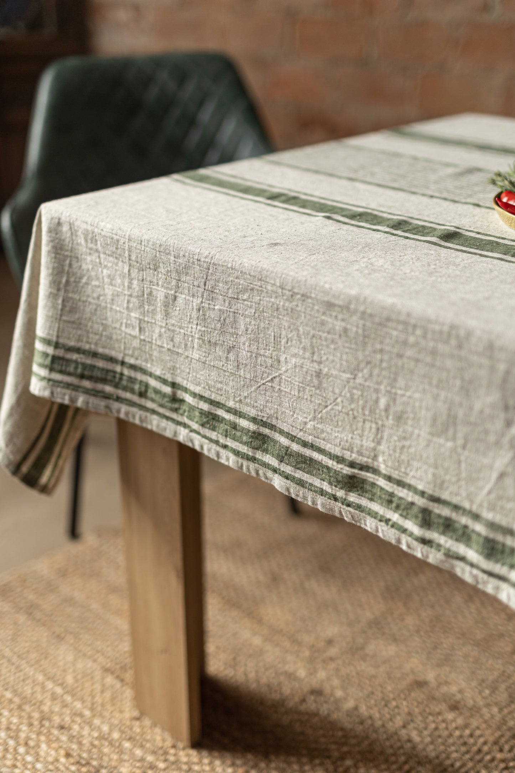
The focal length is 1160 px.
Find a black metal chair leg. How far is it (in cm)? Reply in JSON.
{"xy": [76, 490], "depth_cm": 244.4}
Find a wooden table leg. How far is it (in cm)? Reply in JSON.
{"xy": [164, 577], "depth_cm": 186.6}
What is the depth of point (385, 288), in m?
1.393
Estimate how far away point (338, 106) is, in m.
3.169
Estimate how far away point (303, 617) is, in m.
2.248
